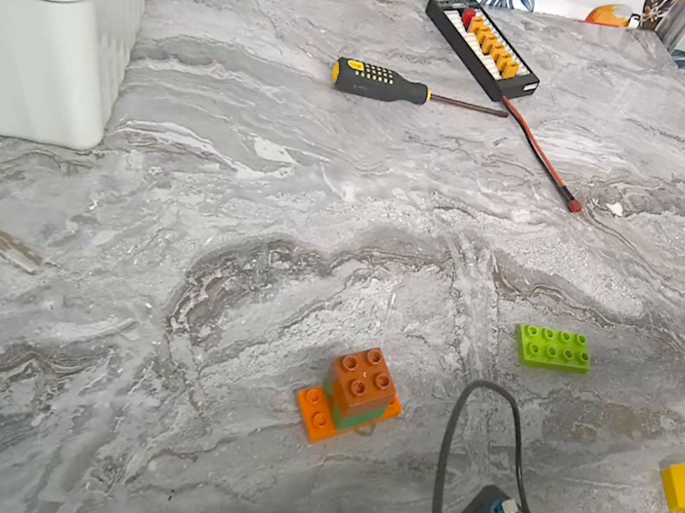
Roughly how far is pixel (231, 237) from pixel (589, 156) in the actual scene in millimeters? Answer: approx. 402 millimetres
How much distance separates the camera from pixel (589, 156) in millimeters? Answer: approx. 615 millimetres
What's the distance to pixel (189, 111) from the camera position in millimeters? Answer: approx. 513 millimetres
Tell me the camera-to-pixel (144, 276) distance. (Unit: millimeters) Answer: approx. 423 millimetres
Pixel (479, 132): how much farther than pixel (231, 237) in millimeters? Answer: approx. 135 millimetres
